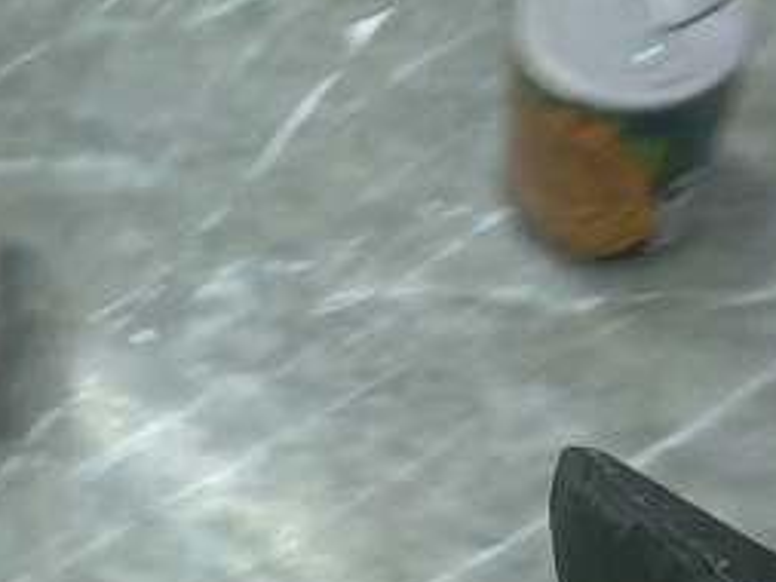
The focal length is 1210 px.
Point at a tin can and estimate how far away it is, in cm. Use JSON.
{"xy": [633, 19], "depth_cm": 36.3}
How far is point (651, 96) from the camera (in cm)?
35.0
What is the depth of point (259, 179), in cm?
48.6
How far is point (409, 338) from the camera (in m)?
0.447
